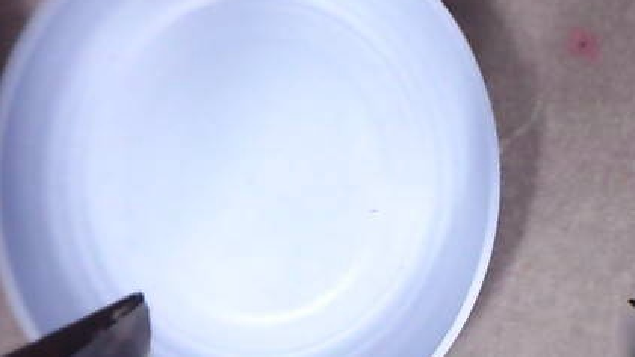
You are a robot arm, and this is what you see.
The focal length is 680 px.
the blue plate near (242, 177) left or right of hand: left
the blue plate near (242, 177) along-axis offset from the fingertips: 14.1 cm
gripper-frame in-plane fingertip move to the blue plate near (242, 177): 6.2 cm left and 2.5 cm down
